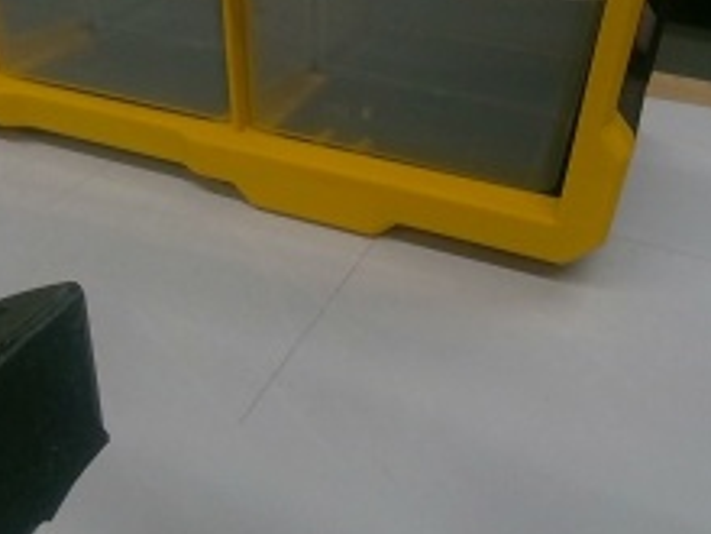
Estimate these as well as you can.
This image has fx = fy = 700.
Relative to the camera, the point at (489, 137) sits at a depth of 22.8 centimeters.
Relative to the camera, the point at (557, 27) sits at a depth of 19.8 centimeters.
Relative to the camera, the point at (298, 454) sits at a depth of 17.7 centimeters.
